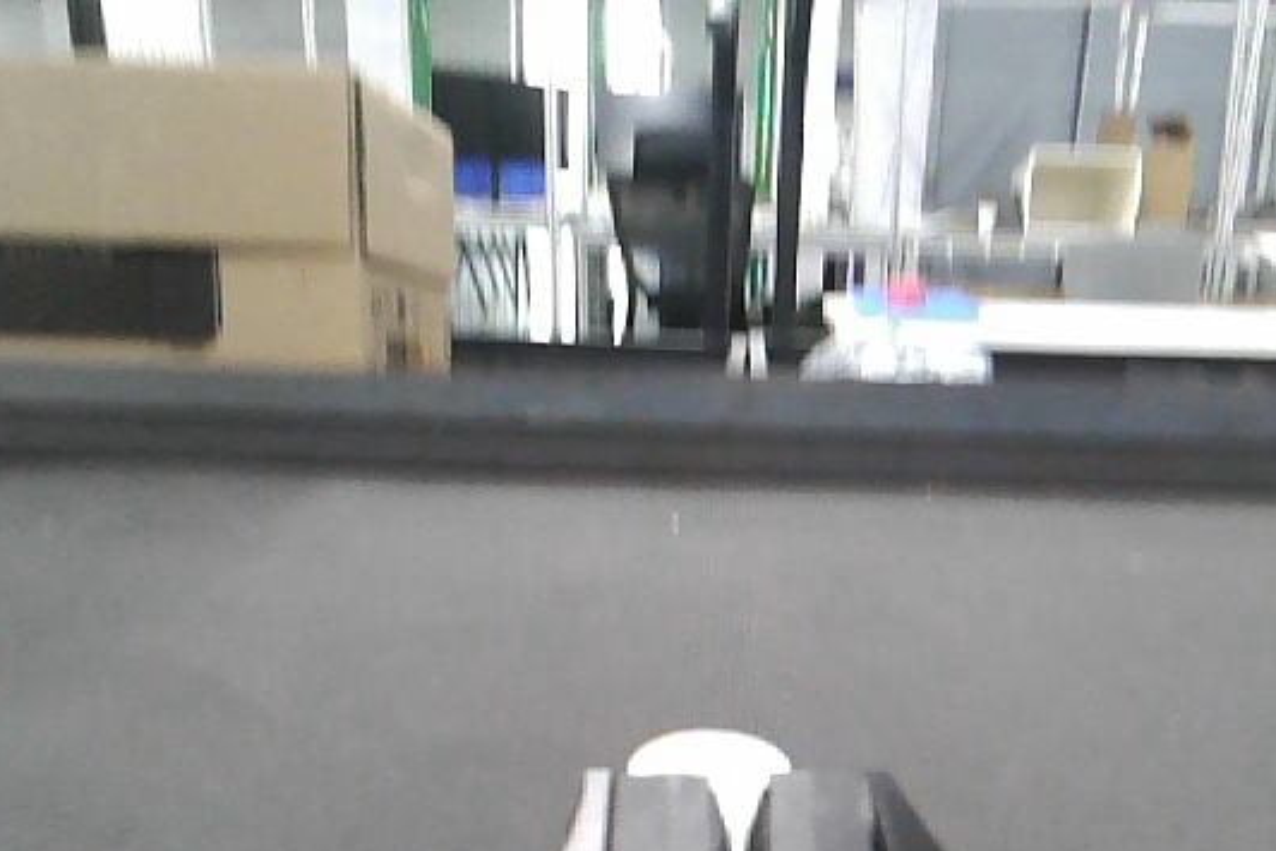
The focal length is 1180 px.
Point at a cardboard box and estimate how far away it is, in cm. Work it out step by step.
Pixel: (224, 216)
Endpoints: (204, 362), (215, 70)
Size in the image = √((215 − 204)² + (362 − 70)²) = 292 px
True size ≈ 21.8 cm
Depth = focal length × true size ÷ size in the image = 1180 × 21.8 ÷ 292 = 88.1 cm
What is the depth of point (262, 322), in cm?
92.9
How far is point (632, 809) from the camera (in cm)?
10.6
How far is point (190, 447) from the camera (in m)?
0.94
